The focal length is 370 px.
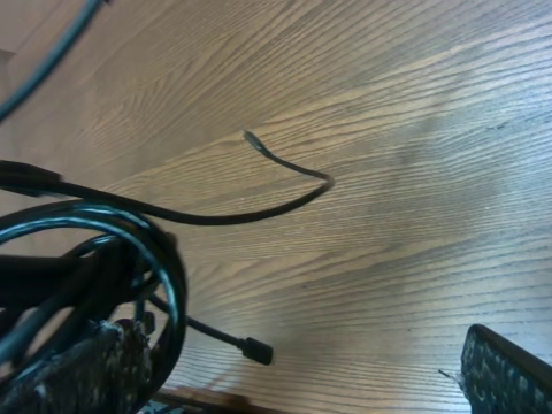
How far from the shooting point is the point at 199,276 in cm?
55.0

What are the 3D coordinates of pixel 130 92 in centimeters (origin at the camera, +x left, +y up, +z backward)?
(23.3, 18.5, -62.3)

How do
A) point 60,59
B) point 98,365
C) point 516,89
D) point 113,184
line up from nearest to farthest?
1. point 98,365
2. point 516,89
3. point 113,184
4. point 60,59

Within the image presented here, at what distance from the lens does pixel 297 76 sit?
41.5 cm

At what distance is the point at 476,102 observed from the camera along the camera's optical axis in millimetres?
301

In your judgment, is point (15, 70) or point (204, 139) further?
point (15, 70)

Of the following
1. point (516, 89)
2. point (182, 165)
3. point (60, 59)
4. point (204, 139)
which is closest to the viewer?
point (516, 89)

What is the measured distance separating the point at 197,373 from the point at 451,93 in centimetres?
51.2

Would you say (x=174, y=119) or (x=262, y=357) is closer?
(x=262, y=357)

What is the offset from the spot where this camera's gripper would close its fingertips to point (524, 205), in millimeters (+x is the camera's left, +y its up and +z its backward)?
(-193, 36, -189)

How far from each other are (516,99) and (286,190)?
0.247m

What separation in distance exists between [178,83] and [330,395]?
1.499 feet

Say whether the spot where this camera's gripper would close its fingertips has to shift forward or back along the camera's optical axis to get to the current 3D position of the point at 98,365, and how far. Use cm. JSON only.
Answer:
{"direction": "back", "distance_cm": 1.8}

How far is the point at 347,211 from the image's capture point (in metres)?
0.388

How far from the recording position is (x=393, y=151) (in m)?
0.351

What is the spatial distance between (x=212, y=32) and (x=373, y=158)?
28.6cm

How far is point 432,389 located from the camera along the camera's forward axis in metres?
0.344

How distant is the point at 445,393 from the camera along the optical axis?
1.104 feet

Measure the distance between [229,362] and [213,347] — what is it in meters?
0.035

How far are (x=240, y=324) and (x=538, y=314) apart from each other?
0.347 meters

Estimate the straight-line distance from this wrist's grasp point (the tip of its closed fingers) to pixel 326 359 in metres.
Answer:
0.357

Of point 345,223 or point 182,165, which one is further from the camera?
point 182,165

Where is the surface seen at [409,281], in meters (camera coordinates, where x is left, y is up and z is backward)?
(-0.130, -0.072, -0.350)

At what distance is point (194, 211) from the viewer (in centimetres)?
54.4

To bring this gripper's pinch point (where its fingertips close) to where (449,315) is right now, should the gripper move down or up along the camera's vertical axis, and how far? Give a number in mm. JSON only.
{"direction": "down", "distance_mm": 66}

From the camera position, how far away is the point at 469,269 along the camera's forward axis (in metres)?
0.315

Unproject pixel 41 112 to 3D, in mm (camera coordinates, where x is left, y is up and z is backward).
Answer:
(500, 204, -843)
